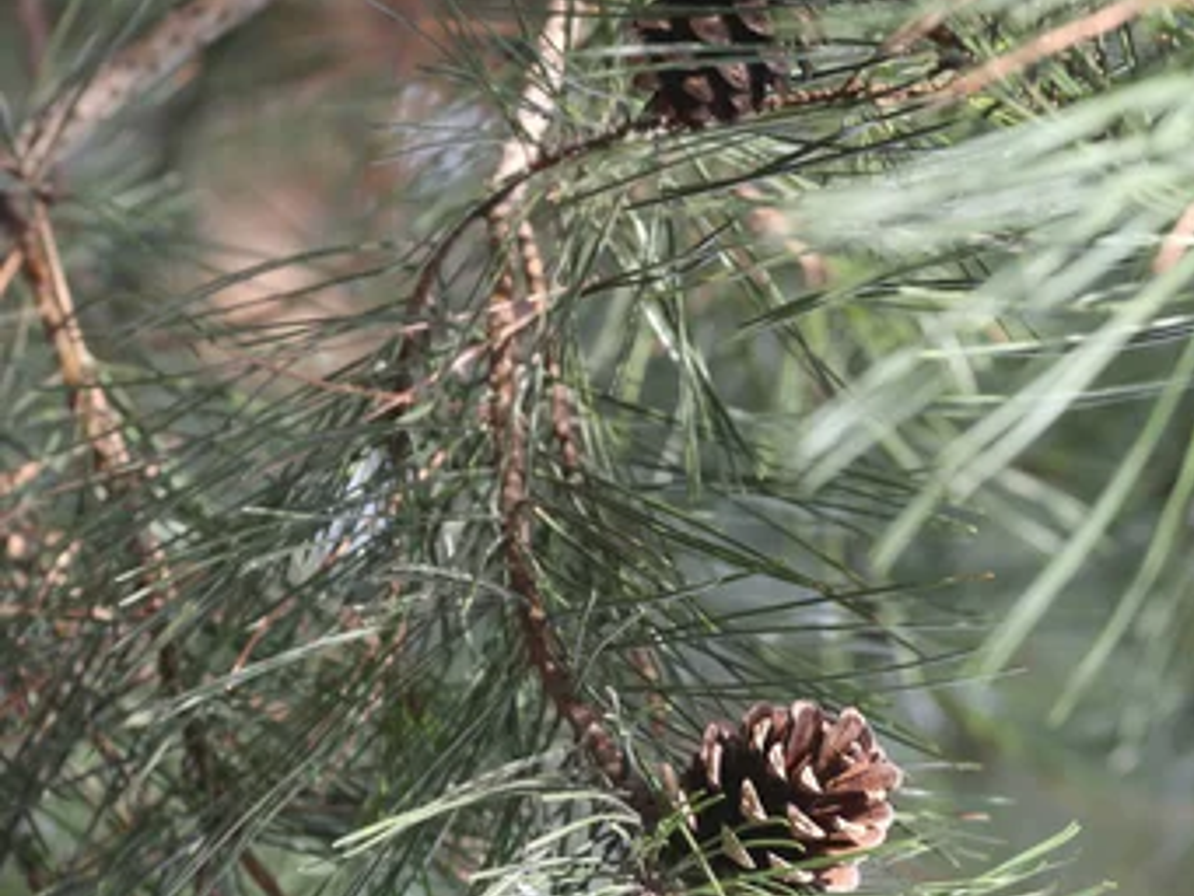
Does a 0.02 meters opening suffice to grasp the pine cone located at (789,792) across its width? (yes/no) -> No
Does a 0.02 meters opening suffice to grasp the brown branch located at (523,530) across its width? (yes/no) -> Yes
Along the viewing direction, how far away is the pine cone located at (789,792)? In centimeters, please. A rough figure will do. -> Around 74 centimeters.
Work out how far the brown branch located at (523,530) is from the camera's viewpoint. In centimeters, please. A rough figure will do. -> The camera is 82 centimeters from the brown branch located at (523,530).
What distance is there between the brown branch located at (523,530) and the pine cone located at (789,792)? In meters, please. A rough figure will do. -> Looks like 0.11 meters.
